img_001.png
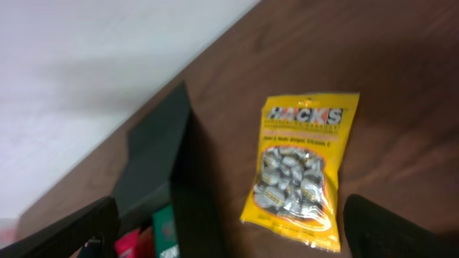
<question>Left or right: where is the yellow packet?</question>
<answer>right</answer>
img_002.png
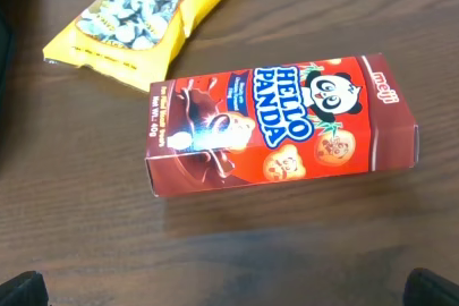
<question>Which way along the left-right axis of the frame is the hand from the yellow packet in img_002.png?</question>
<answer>right</answer>
